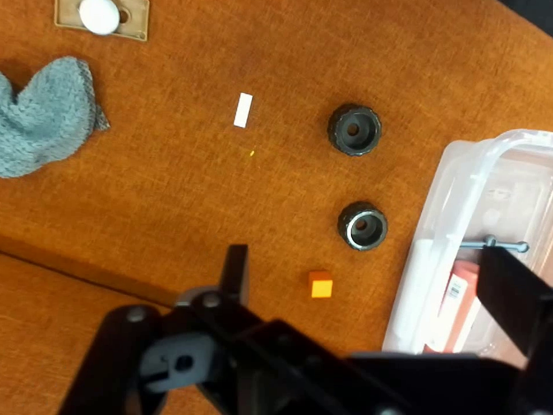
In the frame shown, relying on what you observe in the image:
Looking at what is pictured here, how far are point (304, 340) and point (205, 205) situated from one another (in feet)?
1.448

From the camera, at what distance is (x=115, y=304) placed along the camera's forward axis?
0.497 m

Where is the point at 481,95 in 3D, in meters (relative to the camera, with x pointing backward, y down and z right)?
(-0.534, -0.142, 0.261)

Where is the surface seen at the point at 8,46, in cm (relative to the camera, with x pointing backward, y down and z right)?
(-44.3, -16.5, -27.5)

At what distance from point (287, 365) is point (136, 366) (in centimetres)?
3.3

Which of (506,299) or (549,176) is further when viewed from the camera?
(549,176)

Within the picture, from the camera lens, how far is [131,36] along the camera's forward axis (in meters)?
0.454

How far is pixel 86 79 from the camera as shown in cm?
43.1

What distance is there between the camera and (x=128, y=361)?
0.091 m

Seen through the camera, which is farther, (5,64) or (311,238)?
(311,238)

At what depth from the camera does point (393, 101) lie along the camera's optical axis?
0.517 m

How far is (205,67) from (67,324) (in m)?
0.309

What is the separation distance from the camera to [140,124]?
19.04 inches

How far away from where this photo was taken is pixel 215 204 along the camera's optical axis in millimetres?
524

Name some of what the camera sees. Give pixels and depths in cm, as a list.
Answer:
- storage bin (465, 198): 42.2 cm

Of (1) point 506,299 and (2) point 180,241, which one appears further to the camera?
(2) point 180,241

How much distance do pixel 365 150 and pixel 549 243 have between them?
318 millimetres

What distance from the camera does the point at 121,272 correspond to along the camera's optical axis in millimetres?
535
